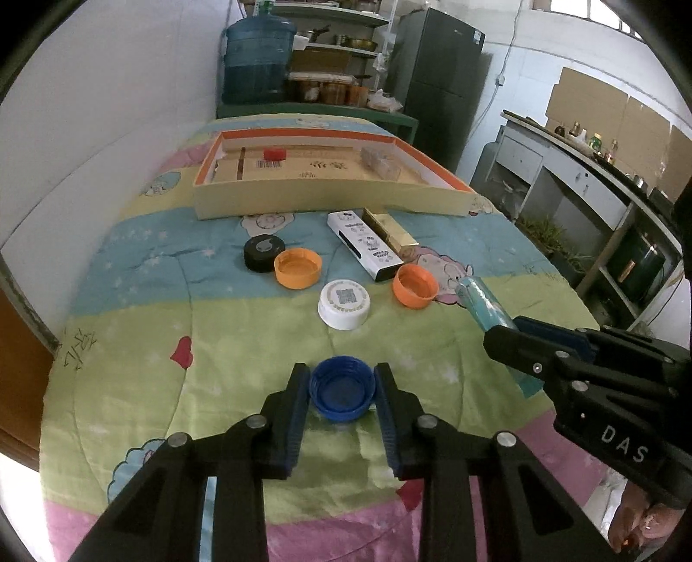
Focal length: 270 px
Of the two, point (x=402, y=180) and point (x=402, y=125), the one nearest the camera is point (x=402, y=180).
The photo places point (x=499, y=107) at a depth of one hundred forty-three centimetres.
From the camera's viewpoint, the closer of point (x=238, y=232) and point (x=381, y=176) is point (x=238, y=232).
Point (x=142, y=147) and point (x=222, y=358) differ in depth, and the closer of them is point (x=222, y=358).
